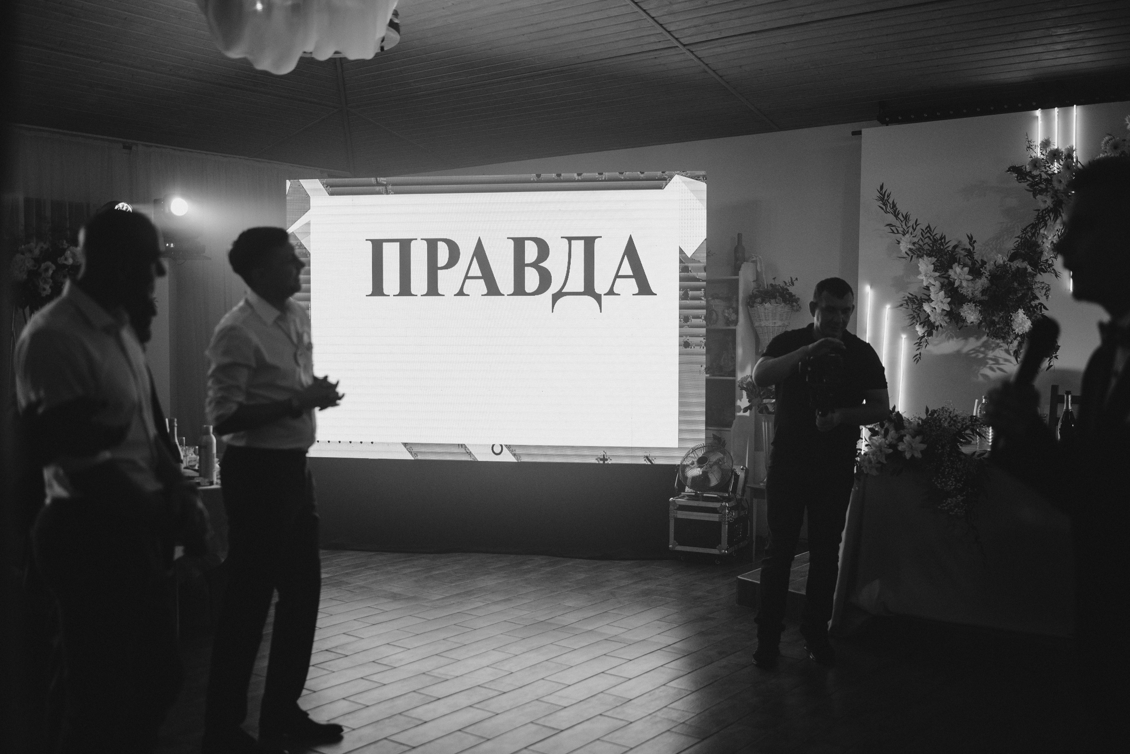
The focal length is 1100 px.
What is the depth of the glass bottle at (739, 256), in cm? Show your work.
Edges: (739, 232), (738, 274)
Real span ≈ 29.7 cm
Span in pixels = sqrt((739 - 738)^2 + (274 - 232)^2) = 42 px
Depth = focal length * real span / span in pixels = 1100 * 29.7 / 42 = 777.9 cm
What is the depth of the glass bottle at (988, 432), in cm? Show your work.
Edges: (981, 396), (985, 451)
Real span ≈ 28.2 cm
Span in pixels = sqrt((985 - 981)^2 + (451 - 396)^2) = 55 px
Depth = focal length * real span / span in pixels = 1100 * 28.2 / 55 = 564.0 cm
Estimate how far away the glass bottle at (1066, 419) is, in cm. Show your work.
Edges: (1070, 390), (1061, 440)
Real span ≈ 25.9 cm
Span in pixels = sqrt((1070 - 1061)^2 + (440 - 390)^2) = 51 px
Depth = focal length * real span / span in pixels = 1100 * 25.9 / 51 = 558.6 cm
